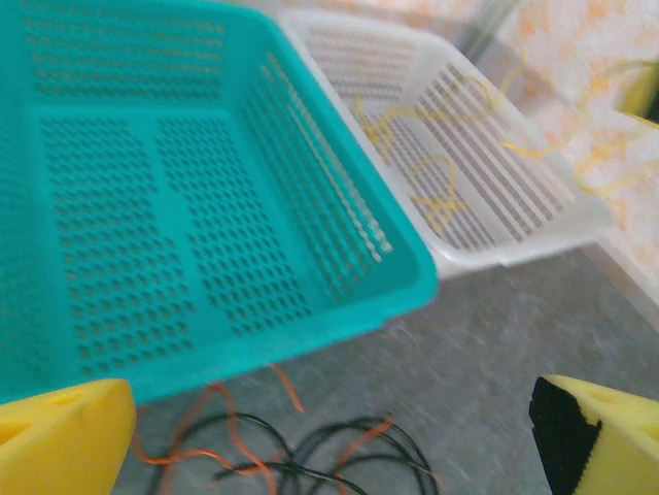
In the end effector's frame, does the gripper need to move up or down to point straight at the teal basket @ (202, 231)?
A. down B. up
A
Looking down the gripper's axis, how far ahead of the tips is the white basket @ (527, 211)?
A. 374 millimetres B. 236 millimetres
A
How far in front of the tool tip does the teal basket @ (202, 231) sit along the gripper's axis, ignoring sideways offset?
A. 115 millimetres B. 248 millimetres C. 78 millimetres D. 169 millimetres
B
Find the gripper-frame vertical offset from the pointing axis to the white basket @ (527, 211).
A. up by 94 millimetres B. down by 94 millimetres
B
